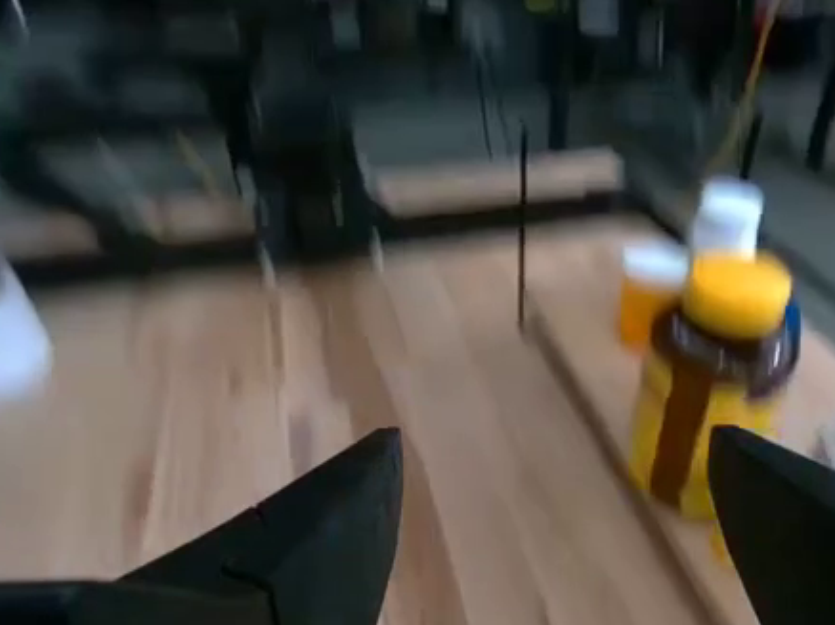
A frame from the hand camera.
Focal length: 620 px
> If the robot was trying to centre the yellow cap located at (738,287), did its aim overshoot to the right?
no
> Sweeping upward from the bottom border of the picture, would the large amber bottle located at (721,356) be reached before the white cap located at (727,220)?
yes
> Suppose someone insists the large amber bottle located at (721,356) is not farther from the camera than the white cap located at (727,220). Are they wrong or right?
right
